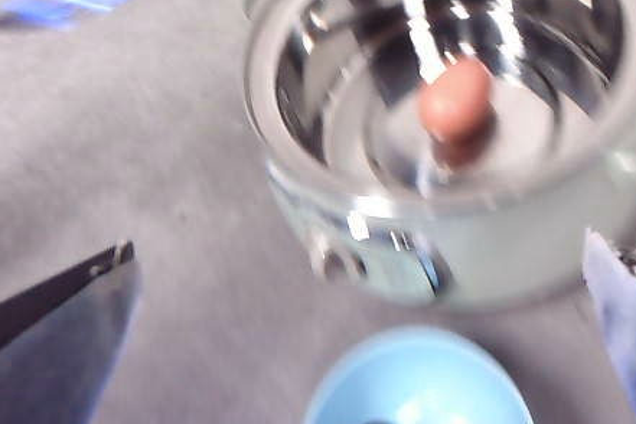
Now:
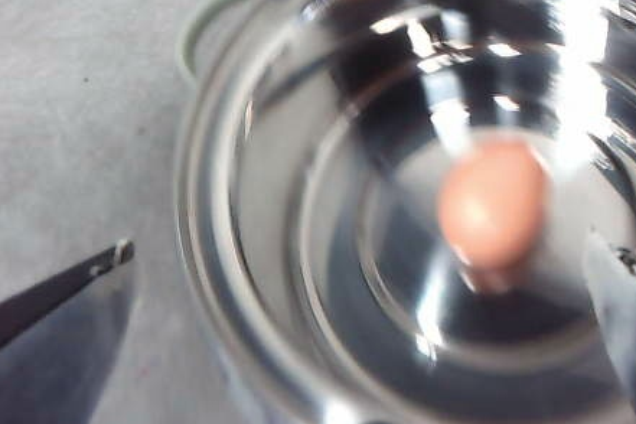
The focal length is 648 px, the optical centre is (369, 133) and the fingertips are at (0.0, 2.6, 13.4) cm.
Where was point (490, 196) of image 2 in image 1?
[453, 93]
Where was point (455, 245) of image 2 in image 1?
[431, 129]
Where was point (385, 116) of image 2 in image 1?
[387, 60]
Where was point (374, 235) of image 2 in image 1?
[379, 140]
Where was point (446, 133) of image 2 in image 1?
[427, 67]
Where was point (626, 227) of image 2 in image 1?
[551, 122]
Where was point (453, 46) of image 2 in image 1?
[430, 9]
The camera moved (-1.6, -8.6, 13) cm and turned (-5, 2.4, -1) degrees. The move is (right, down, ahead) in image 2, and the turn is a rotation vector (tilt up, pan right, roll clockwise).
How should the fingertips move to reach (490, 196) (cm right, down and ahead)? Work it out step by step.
Same point in image 1: (453, 93)
Lens distortion: small
Corrected for the turn = (453, 93) rotated by (5, -2.4, 1) degrees = (427, 37)
Parallax in y = 37 − 196 = -159 px
Pixels from centre = 37 − 133 = -96 px
Depth = (focal length × move down − pixels from centre × move ahead) / parallax = (648 × (-8.6) − (-96) × 13) / (-159) = (-5572.8 − (-1248)) / (-159) = -4324.8 / (-159) = 27.2 cm
Right of the camera = (x − centre x) × depth / focal length = (490 − 369) × 27.2 / 648 = 5.1 cm
Down from the camera = (y − centre y) × depth / focal length = (196 − 133) × 27.2 / 648 = 2.6 cm
From the fingertips = (right, down, depth) − fingertips = (5.1, 2.6, 27.2) − (0.0, 2.6, 13.4) = (5.1, 0.0, 13.8) cm
Would the fingertips close on that exact spot? no
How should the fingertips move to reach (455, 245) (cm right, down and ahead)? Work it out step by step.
Same point in image 1: (431, 129)
Lens distortion: small
Corrected for the turn = (431, 129) rotated by (5, -2.4, 1) degrees = (404, 73)
Parallax in y = 73 − 245 = -172 px
Pixels from centre = 73 − 133 = -60 px
Depth = (focal length × move down − pixels from centre × move ahead) / parallax = (648 × (-8.6) − (-60) × 13) / (-172) = (-5572.8 − (-780)) / (-172) = -4792.8 / (-172) = 27.9 cm
Right of the camera = (x − centre x) × depth / focal length = (455 − 369) × 27.9 / 648 = 3.7 cm
Down from the camera = (y − centre y) × depth / focal length = (245 − 133) × 27.9 / 648 = 4.8 cm
From the fingertips = (right, down, depth) − fingertips = (3.7, 4.8, 27.9) − (0.0, 2.6, 13.4) = (3.7, 2.2, 14.5) cm
Would the fingertips close on that exact spot? no
